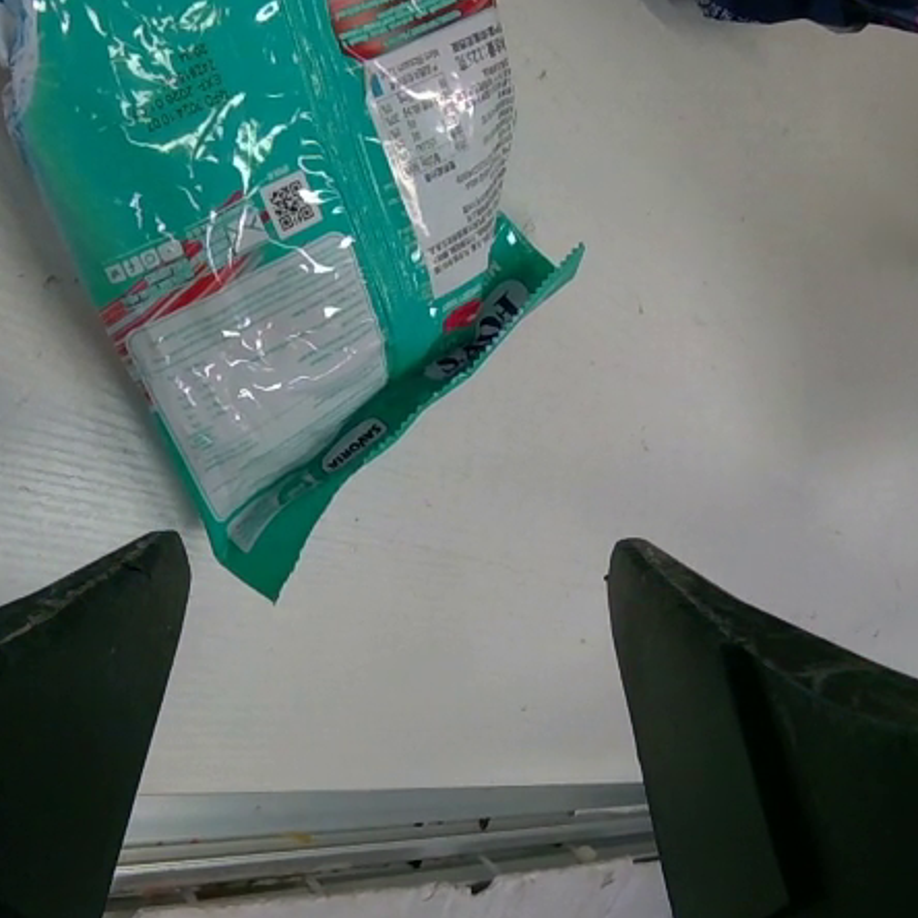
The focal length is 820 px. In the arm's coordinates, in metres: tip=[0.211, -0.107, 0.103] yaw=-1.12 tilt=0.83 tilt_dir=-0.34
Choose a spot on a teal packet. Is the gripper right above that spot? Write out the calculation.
Teal packet: at (265, 145)
Spot straight below the gripper: (234, 459)
Gap right in the image ~ 0.010 m
Gap up in the image ~ 0.073 m
Image right, in the arm's axes = (cos(yaw), sin(yaw)) = (cos(-1.12), sin(-1.12)) = (0.436, -0.900)
Image up, in the arm's axes = (-sin(yaw), cos(yaw)) = (0.900, 0.436)
Move = gap right * image right + gap up * image up = 0.010 * (0.436, -0.900) + 0.073 * (0.900, 0.436) = (0.070, 0.023) m
Goal = tip + move = (0.211, -0.107) + (0.070, 0.023) = (0.281, -0.084) m
Distance to move = sqrt(0.070**2 + 0.023**2) = 0.074 m
Lined up (within 0.02 m)? 0.074 >= 0.02, so no
